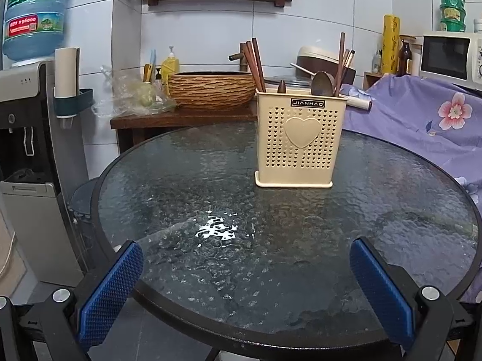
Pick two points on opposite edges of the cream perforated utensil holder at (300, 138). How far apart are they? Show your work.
Real span ≈ 13.1 cm
Opposite edges: (258, 137), (339, 139)
Span in pixels = √((339 - 258)² + (139 - 137)²) = 81 px
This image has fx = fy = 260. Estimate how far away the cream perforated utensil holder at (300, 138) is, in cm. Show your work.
Distance = focal length × real span / span in pixels = 260 × 13.1 / 81 = 42.0 cm
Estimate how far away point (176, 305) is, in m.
0.205
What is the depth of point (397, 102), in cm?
101.2
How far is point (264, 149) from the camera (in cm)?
40.4
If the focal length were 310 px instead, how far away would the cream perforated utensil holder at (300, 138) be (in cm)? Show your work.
Distance = focal length × real span / span in pixels = 310 × 13.1 / 81 = 50.1 cm
